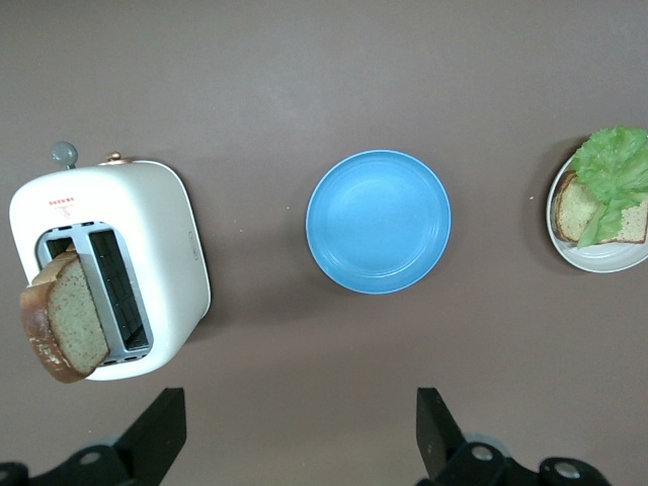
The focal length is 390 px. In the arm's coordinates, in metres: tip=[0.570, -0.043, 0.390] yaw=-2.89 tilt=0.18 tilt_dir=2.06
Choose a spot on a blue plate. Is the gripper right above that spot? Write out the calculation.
Blue plate: at (379, 220)
Spot straight below the gripper: (307, 222)
Gap right in the image ≈ 0.100 m
Gap up in the image ≈ -0.004 m
Image right, in the arm's axes = (cos(yaw), sin(yaw)) = (cos(-2.89), sin(-2.89)) = (-0.969, -0.249)
Image up, in the arm's axes = (-sin(yaw), cos(yaw)) = (0.249, -0.969)
Move = gap right × image right + gap up × image up = 0.100 × (-0.969, -0.249) + (-0.004) × (0.249, -0.969) = (-0.098, -0.021) m
Target = tip + move = (0.570, -0.043) + (-0.098, -0.021) = (0.472, -0.064) m
Distance to move = √((-0.098)² + (-0.021)²) = 0.100 m
Lined up (within 0.02 m)? 0.100 ≥ 0.02, so no
